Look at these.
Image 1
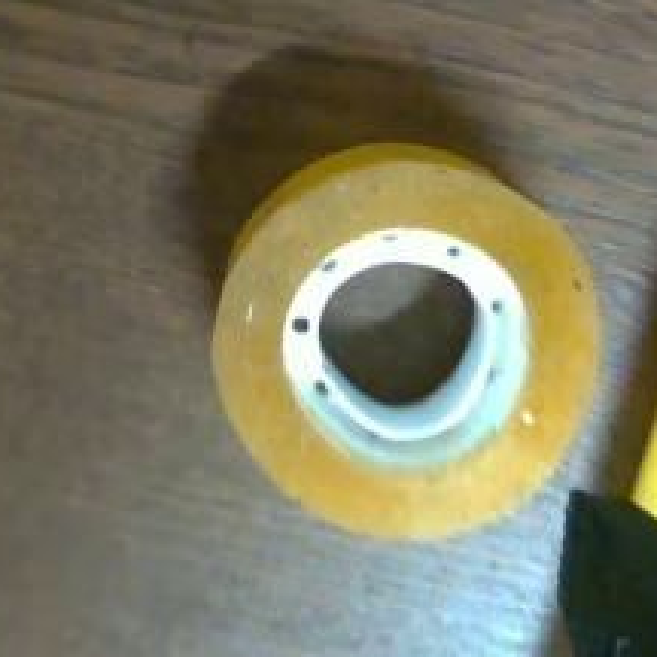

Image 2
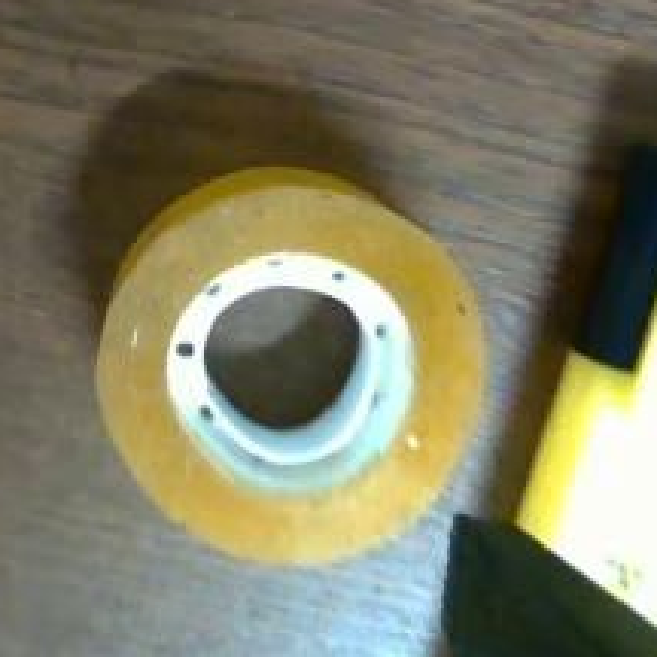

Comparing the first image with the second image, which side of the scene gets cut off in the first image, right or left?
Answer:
right
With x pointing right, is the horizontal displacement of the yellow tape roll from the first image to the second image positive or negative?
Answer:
negative
